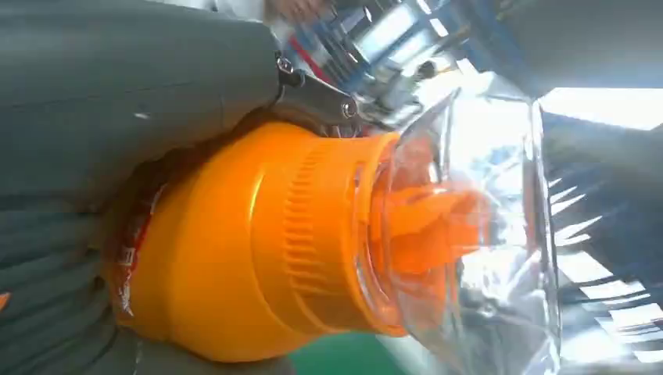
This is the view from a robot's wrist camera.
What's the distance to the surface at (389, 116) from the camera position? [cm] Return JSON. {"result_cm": 304.9}
